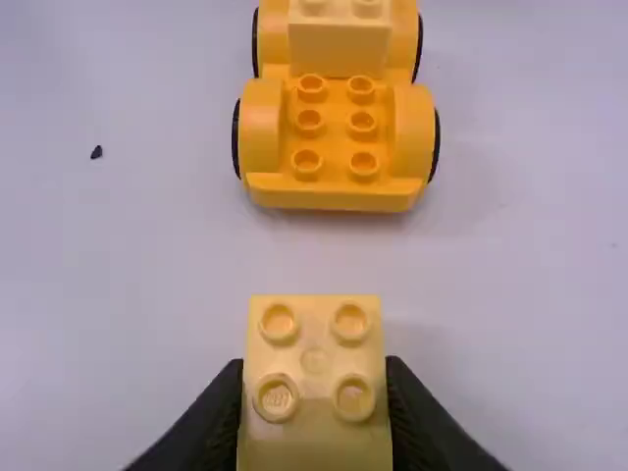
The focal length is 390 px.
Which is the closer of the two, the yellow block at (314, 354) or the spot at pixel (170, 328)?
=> yellow block at (314, 354)
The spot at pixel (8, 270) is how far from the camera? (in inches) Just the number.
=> 4.7
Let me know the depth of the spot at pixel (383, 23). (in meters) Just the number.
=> 0.118
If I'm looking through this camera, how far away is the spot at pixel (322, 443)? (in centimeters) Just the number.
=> 8.1
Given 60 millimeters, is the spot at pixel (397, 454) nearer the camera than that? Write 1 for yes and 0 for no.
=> 0
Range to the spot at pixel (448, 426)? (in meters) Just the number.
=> 0.061
